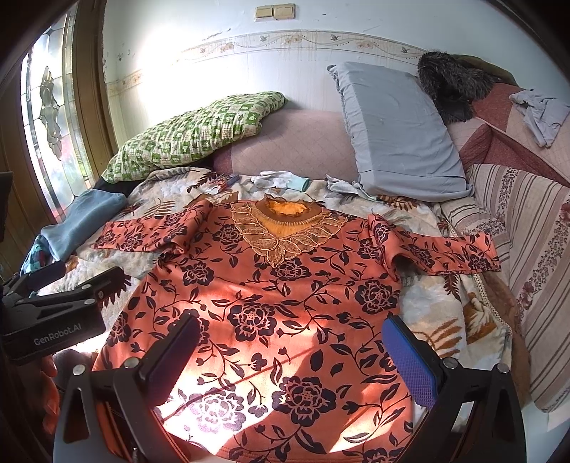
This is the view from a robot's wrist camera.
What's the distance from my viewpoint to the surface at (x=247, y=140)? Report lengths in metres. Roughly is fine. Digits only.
0.66

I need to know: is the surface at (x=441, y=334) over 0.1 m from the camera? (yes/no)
yes

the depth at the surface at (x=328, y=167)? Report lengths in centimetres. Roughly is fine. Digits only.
64

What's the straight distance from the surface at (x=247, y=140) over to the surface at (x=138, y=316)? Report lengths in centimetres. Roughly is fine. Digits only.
62

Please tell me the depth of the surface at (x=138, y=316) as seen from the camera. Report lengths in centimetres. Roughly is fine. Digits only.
30

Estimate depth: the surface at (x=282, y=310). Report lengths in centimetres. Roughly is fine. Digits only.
33

